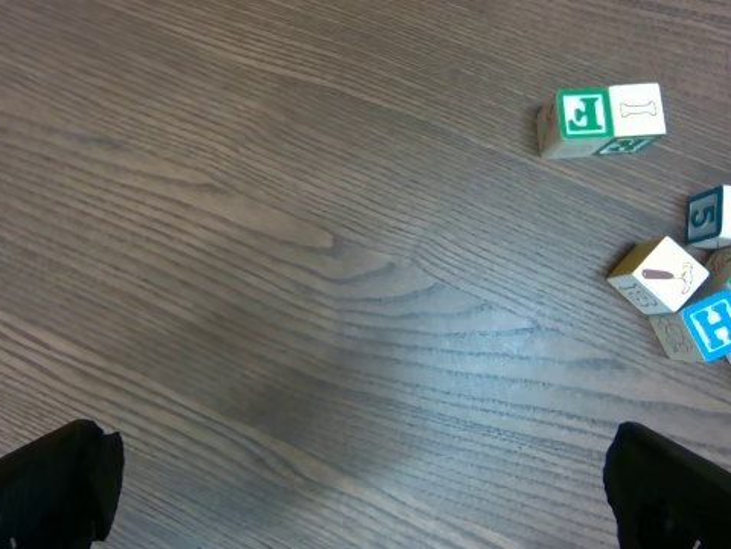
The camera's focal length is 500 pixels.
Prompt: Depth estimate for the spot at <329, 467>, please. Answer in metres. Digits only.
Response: 0.282

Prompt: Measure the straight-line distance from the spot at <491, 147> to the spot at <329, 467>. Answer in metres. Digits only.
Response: 0.216

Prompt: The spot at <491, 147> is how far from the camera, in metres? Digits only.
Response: 0.312

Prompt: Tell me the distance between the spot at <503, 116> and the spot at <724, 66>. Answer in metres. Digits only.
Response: 0.147

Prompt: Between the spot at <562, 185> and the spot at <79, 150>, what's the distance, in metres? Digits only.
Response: 0.304

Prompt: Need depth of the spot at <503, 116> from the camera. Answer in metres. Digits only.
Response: 0.315

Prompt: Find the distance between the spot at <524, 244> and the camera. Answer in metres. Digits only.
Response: 0.304

